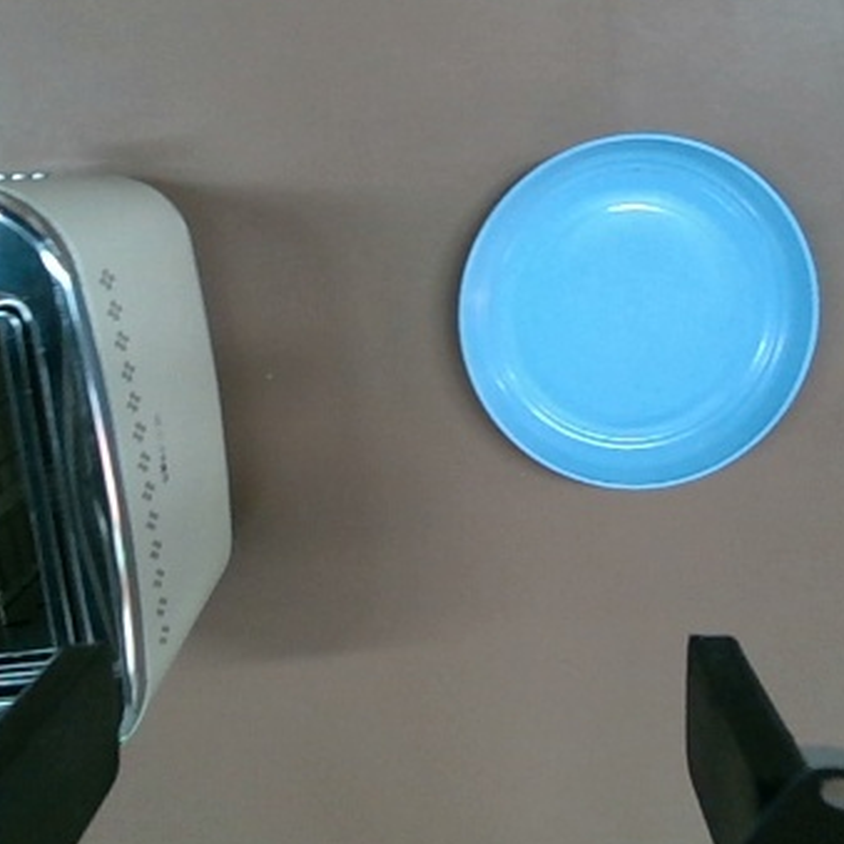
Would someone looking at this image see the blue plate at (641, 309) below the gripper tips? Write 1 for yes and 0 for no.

0

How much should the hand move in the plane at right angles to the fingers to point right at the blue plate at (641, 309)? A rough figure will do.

right 0.11 metres, then up 0.02 metres

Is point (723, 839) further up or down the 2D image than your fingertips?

down

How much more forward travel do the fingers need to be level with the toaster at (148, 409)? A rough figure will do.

about 0.26 metres

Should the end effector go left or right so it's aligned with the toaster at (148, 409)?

left

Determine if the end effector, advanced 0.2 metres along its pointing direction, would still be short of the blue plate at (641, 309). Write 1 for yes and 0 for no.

1

